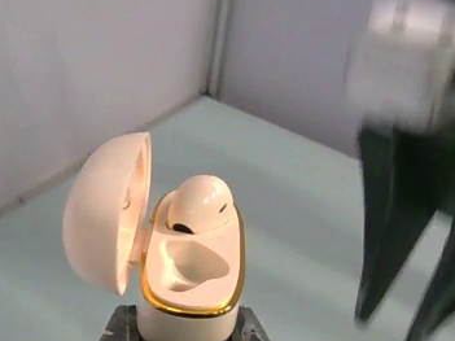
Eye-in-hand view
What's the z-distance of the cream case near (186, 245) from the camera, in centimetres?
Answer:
12.6 cm
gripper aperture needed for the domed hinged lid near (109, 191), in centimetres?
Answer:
1.7 cm
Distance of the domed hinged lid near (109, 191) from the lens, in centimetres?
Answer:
11.5 cm
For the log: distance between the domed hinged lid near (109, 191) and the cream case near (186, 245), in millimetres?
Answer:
22 mm
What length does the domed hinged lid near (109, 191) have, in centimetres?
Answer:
3.4 cm
